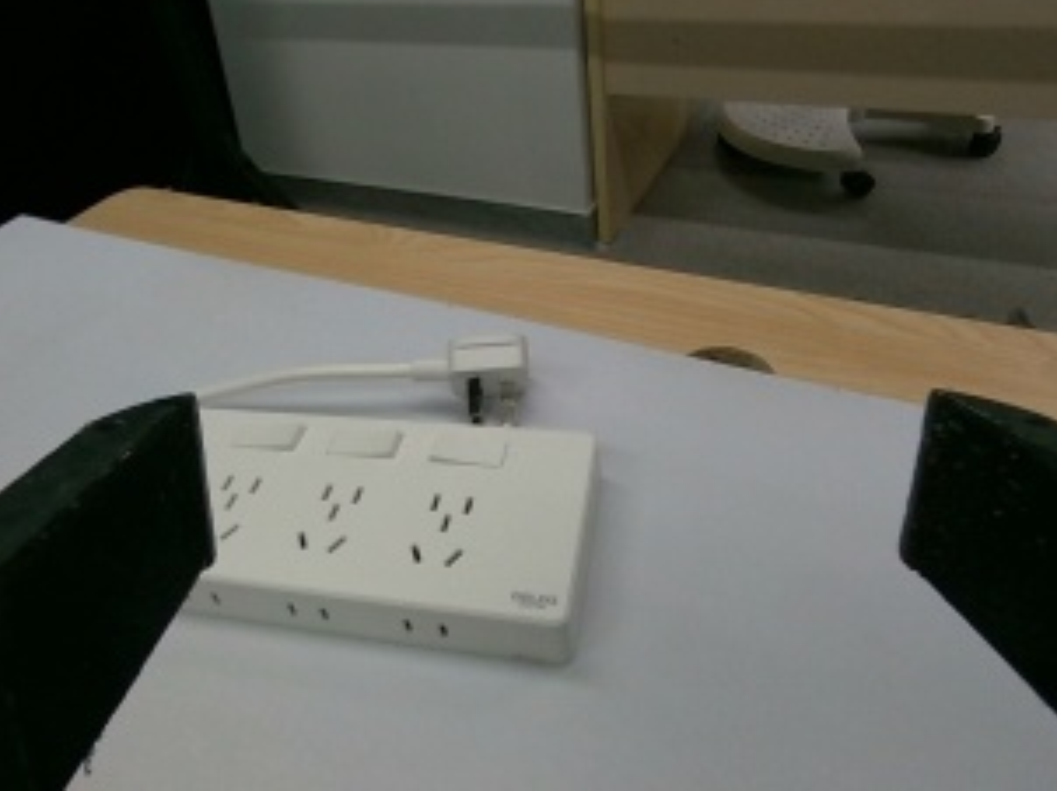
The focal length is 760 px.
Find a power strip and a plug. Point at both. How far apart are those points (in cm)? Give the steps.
Power strip: pixel (400, 526), depth ≈ 27.3 cm
Plug: pixel (488, 358), depth ≈ 32.9 cm
Offset across the image ≈ 6.9 cm
Depth offset = 32.9 - 27.3 = 5.6 cm
Straight-line distance = sqrt(offset across the image^2 + depth offset^2) = sqrt(6.9^2 + 5.6^2) = 8.9 cm
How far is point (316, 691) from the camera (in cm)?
25.5
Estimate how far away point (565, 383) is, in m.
0.360
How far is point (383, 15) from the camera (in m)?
1.505
